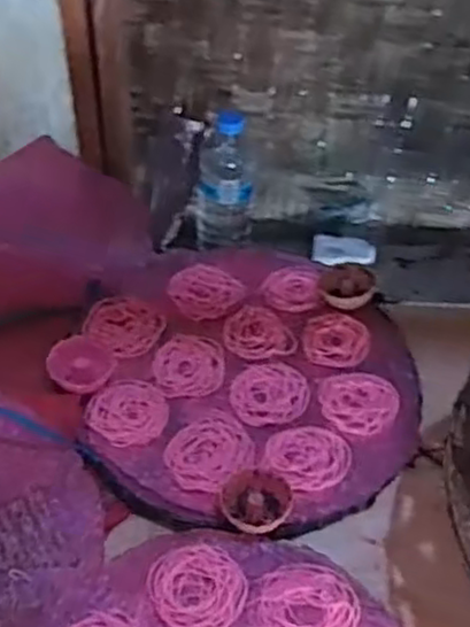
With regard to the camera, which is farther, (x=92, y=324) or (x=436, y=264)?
(x=436, y=264)

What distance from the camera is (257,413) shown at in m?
0.750

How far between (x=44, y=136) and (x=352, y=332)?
0.424 meters

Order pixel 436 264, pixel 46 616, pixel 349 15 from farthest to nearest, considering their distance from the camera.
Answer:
pixel 436 264 > pixel 349 15 > pixel 46 616

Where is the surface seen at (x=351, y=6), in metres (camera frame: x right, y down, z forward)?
(0.125, -0.326, 0.882)

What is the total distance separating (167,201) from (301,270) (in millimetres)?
224

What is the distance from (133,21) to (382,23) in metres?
0.270

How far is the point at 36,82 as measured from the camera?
2.965 ft

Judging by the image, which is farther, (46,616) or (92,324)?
(92,324)

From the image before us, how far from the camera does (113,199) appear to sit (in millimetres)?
942

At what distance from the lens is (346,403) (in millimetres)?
763

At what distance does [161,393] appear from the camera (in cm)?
75.3

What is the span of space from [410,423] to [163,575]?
0.280 m

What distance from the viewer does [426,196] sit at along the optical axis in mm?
1044

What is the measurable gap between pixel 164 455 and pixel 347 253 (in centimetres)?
44.6

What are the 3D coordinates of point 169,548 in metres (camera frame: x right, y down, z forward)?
(-0.055, 0.198, 0.644)

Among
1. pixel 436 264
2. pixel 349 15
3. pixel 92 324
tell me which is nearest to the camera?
pixel 92 324

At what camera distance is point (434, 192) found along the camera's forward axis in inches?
40.97

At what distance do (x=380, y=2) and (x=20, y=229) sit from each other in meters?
0.467

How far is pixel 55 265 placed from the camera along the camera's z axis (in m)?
0.932

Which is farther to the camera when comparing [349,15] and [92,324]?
[349,15]

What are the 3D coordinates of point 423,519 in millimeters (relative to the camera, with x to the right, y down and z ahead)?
(170, 187, 695)

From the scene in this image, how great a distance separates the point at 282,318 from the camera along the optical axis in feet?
2.750
